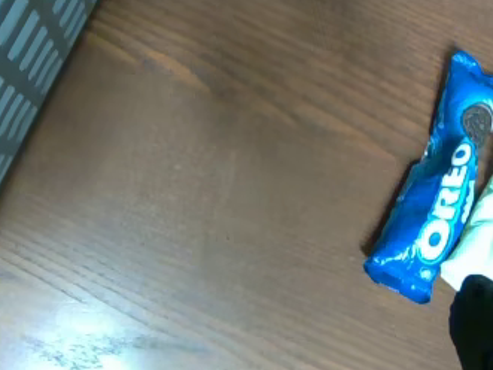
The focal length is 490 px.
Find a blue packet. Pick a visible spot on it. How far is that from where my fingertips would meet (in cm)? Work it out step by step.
Where the fingertips would meet: at (214, 301), depth ~ 9.5 cm
Blue packet: at (435, 200), depth ~ 34.3 cm
Ahead = object depth - fingertip depth = 34.3 - 9.5 = 24.8 cm
Right of the fingertips ~ 15.5 cm
Down from the fingertips ~ 1.7 cm
Straight-line distance = sqrt(ahead**2 + right**2 + down**2) = sqrt(24.8**2 + 15.5**2 + 1.7**2) = 29.3 cm
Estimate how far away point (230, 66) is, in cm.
38.6
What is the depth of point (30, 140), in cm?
36.2
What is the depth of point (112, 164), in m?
0.365
